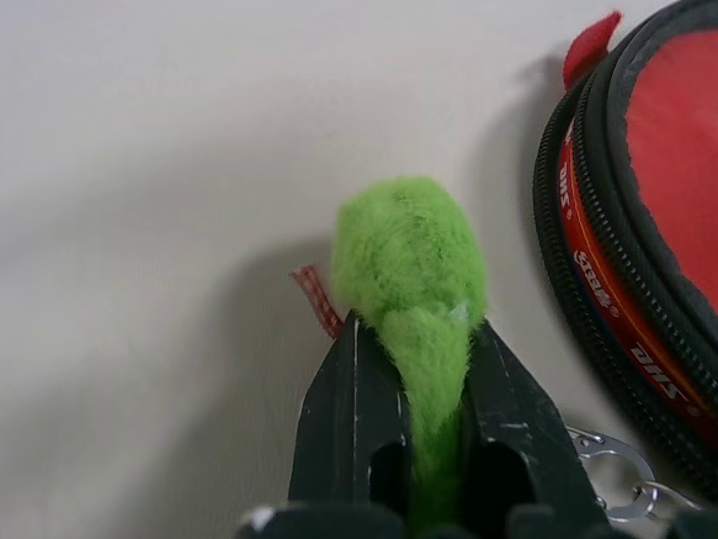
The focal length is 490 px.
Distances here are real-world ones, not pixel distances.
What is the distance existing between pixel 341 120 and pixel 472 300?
0.086 m

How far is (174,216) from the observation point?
122mm

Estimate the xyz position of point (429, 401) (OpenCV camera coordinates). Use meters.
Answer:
(0.009, 0.018, 0.065)

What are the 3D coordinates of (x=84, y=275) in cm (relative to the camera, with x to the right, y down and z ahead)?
(-6.4, 0.1, 11.3)

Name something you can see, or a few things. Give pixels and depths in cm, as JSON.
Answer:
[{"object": "small metal clip", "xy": [606, 469], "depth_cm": 10.4}, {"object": "green fuzzy tag", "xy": [404, 253], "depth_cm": 7.6}]

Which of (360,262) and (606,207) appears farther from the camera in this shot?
(606,207)

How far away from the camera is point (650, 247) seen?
0.324ft

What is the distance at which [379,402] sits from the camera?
6.4 cm

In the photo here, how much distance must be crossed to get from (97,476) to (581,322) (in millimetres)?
109

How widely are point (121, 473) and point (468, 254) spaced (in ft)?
0.255

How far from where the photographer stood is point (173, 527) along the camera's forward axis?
0.293ft

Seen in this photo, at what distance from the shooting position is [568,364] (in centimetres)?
11.4

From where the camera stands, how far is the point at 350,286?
0.079 m

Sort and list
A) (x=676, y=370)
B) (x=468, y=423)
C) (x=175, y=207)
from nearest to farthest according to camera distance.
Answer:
(x=468, y=423) → (x=676, y=370) → (x=175, y=207)

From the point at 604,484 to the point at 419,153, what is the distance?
0.095 metres

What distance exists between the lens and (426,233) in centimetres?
7.7

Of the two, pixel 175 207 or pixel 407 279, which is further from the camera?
pixel 175 207

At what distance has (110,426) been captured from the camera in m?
0.097
